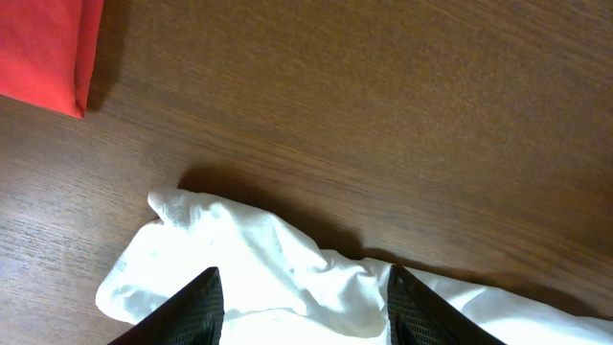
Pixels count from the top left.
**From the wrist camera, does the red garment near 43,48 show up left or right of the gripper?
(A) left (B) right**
(A)

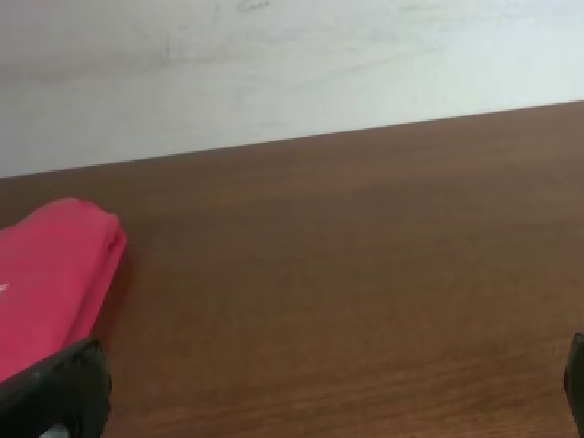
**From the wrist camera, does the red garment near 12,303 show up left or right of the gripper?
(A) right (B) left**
(B)

